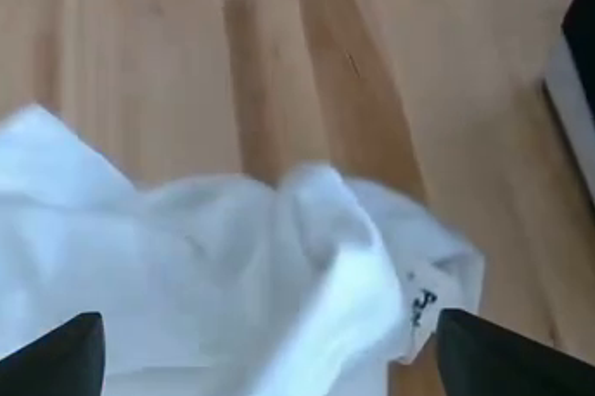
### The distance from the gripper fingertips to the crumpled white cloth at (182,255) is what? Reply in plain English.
Straight-line range from the fingertips to the crumpled white cloth at (182,255): 5.8 inches.

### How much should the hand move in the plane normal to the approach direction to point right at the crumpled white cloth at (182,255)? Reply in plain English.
The sideways and vertical offset from the gripper's axis to the crumpled white cloth at (182,255) is 1.2 inches to the left and 1.6 inches down.

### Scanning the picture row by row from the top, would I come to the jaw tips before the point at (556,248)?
No.

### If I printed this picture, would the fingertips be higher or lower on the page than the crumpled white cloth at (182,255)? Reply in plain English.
In the picture, the fingertips appear lower than the crumpled white cloth at (182,255).

